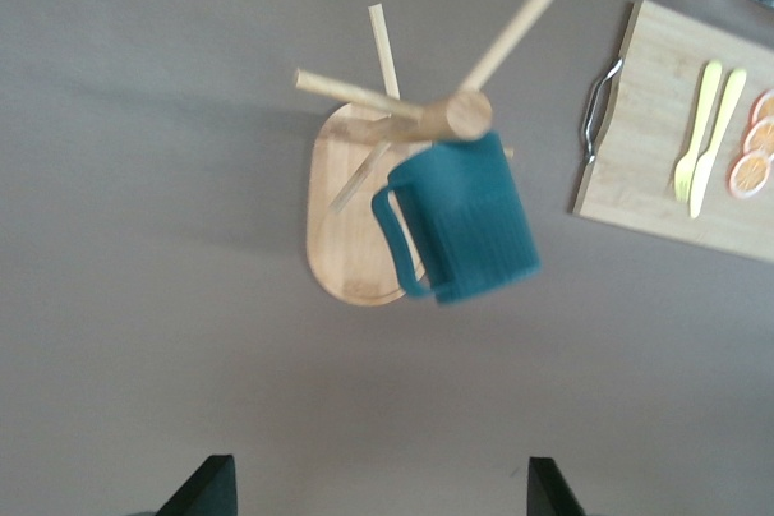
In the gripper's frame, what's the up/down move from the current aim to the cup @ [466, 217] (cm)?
9.9 centimetres up.
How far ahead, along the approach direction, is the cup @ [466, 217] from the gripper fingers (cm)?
14.8 centimetres.
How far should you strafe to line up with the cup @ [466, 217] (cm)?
4.3 centimetres to the right.
